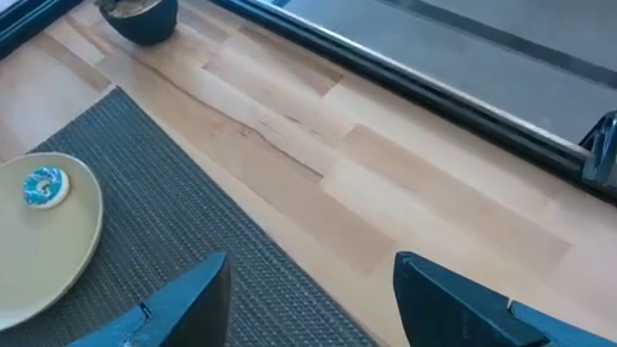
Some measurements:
[request] From the tips of the fingers, how far forward along the approach axis is the small blue-topped donut? Give it in centimeters.
[reply] 31.1 centimetres ahead.
[request] Is the small blue-topped donut on the gripper's right or left side?
[reply] Left, as far as I can tell.
